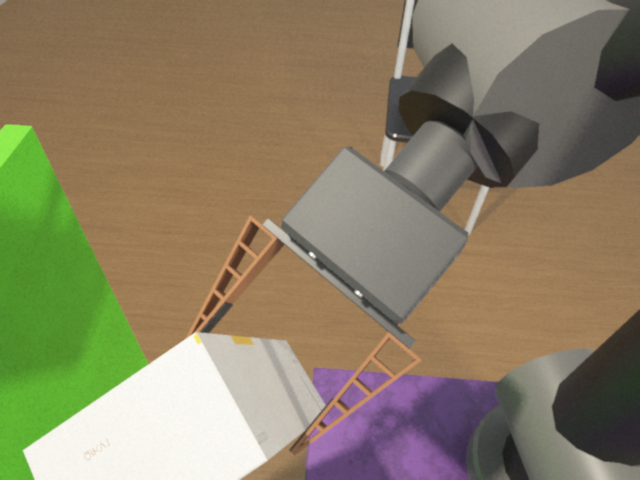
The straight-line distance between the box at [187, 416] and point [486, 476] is 41.1 cm.
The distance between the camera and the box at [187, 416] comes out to 19.7 cm.
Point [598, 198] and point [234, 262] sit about 234.1 cm from each other.
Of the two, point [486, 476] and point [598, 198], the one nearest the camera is point [486, 476].
